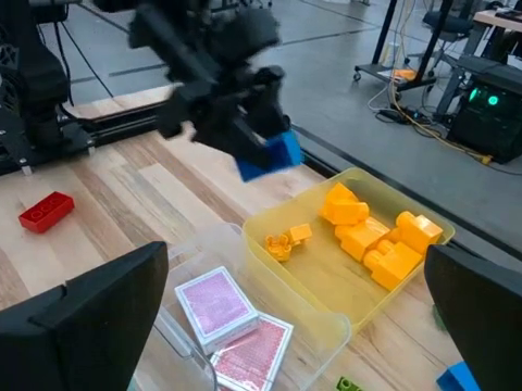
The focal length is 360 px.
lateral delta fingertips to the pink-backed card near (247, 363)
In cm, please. left 3.0 cm
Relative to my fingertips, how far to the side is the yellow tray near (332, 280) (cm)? right 8.0 cm
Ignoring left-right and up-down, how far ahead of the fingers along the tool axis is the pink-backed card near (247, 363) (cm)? 18.2 cm
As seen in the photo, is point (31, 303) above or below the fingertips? below
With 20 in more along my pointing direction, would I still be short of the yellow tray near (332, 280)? no
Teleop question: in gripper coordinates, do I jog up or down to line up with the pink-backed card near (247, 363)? down
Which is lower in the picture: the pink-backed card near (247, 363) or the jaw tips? the pink-backed card near (247, 363)
